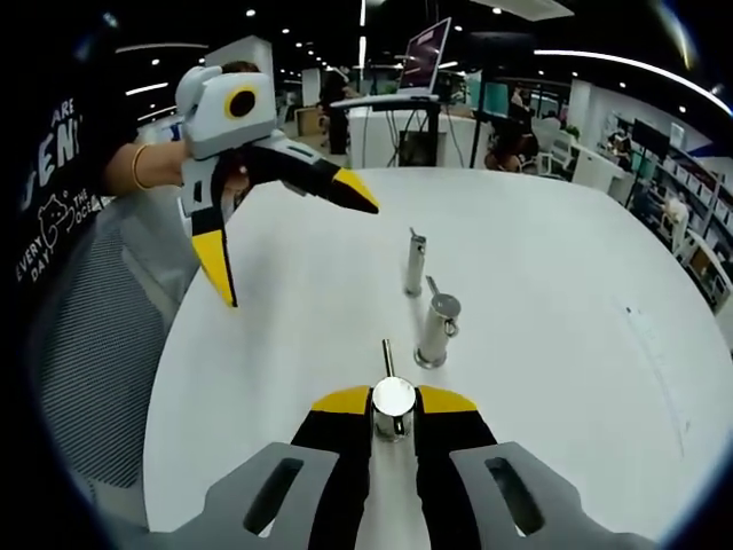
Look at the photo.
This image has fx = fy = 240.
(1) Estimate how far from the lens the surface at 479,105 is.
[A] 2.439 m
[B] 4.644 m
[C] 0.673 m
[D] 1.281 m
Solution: D
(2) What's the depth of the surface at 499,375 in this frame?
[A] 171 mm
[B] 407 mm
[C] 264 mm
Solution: A
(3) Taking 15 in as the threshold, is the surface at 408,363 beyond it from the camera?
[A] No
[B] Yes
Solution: A
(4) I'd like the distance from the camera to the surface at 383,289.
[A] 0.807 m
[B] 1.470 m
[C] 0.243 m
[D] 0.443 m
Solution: C
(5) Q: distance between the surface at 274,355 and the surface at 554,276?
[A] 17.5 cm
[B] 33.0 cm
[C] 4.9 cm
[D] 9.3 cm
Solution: B
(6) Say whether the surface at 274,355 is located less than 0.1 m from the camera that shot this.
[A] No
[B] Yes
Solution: A
